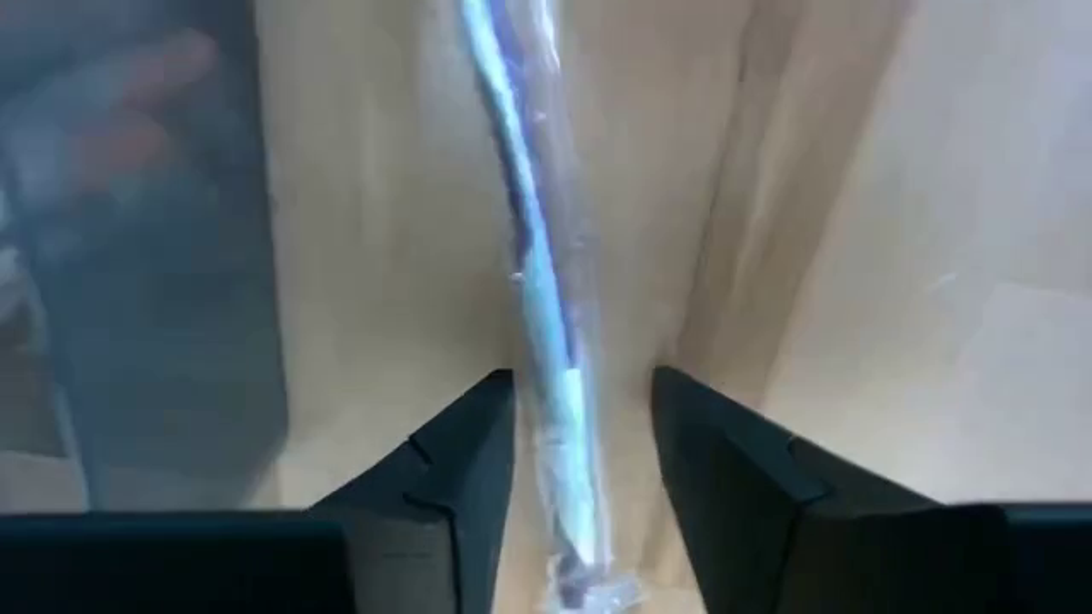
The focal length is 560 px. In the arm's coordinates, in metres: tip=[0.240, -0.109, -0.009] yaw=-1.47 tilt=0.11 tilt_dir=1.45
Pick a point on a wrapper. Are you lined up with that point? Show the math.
Wrapper: at (509, 26)
Spot straight below the gripper: (597, 394)
Offset right in the image ~ -0.016 m
Offset up in the image ~ 0.066 m
Image right, in the arm's axes = (cos(yaw), sin(yaw)) = (cos(-1.47), sin(-1.47)) = (0.101, -0.995)
Image up, in the arm's axes = (-sin(yaw), cos(yaw)) = (0.995, 0.101)
Move = offset right * image right + offset up * image up = -0.016 * (0.101, -0.995) + 0.066 * (0.995, 0.101) = (0.064, 0.023) m
Target = tip + move = (0.240, -0.109) + (0.064, 0.023) = (0.304, -0.086) m
Distance to move = sqrt(0.064**2 + 0.023**2) = 0.068 m
Lined up (within 0.02 m)? 0.068 >= 0.02, so no
